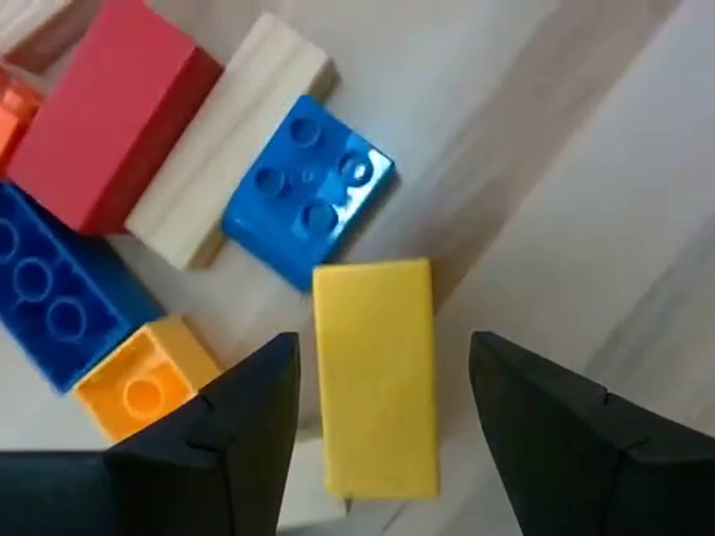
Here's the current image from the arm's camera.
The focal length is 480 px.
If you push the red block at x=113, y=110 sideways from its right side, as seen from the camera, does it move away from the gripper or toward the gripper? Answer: away from the gripper
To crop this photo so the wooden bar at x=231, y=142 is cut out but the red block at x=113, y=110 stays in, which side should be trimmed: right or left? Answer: right
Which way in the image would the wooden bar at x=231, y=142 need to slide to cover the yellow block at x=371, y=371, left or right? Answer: right
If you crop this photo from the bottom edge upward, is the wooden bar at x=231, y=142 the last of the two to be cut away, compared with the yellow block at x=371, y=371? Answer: yes
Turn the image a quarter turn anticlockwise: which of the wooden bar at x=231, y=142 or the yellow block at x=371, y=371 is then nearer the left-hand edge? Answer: the wooden bar
